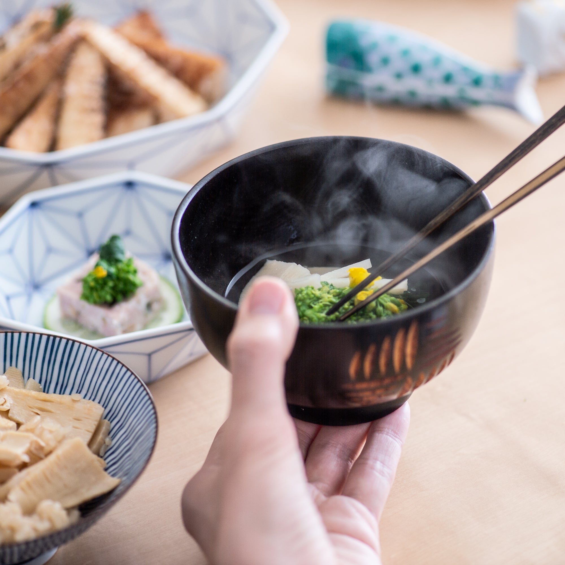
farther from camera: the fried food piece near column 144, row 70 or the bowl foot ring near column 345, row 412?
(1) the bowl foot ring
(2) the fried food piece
2
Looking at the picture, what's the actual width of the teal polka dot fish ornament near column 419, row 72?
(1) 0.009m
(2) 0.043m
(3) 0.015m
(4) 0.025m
2
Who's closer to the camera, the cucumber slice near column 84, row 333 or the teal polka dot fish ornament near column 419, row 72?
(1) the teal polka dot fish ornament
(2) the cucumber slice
2
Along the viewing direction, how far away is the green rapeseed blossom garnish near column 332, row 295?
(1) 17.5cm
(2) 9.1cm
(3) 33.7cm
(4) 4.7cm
3
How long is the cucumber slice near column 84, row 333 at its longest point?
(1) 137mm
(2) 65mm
2
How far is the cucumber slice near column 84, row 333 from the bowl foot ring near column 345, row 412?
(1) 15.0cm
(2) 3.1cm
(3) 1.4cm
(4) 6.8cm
1
